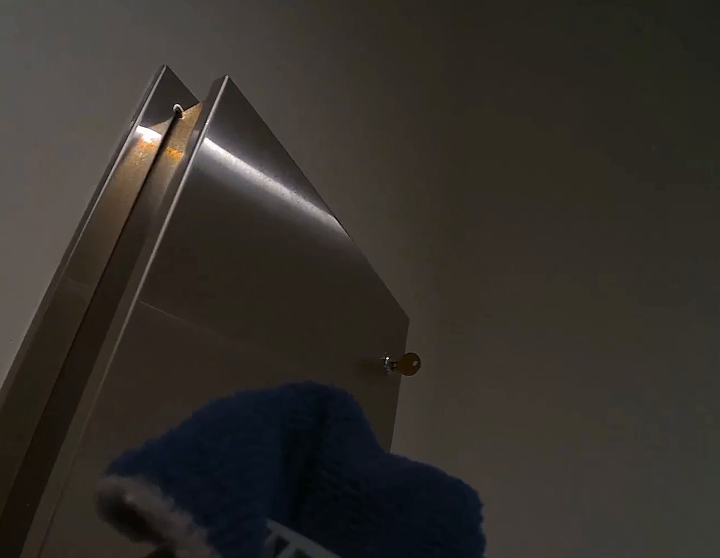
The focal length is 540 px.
I'd like the distance from the camera to the spot at pixel [696, 366].
Answer:
0.606 meters
Which is at a greater distance from the camera, the spot at pixel [273, 353] or the spot at pixel [384, 67]?
Answer:
the spot at pixel [384, 67]
Report the depth value at the spot at pixel [221, 345].
Answer:
0.304 meters
If you measured straight from the spot at pixel [273, 353] to the spot at pixel [696, 366] with a ruler, what would you get?
Answer:
0.501 meters
Please compute the straight-line distance between the spot at pixel [384, 67] and the spot at pixel [149, 269].
Answer:
0.560 meters
Do you think the spot at pixel [319, 212] or the spot at pixel [149, 269] is closer to the camera?
Answer:
the spot at pixel [149, 269]
the spot at pixel [638, 40] further than 0.5 meters from cam
Yes or no?
Answer:
yes
